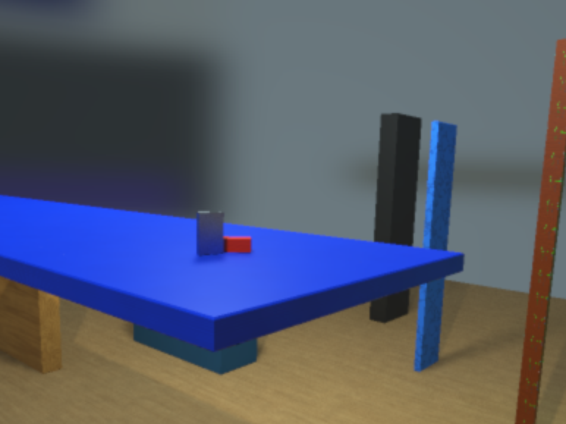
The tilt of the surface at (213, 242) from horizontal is 90 deg.
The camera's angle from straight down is 86 deg.
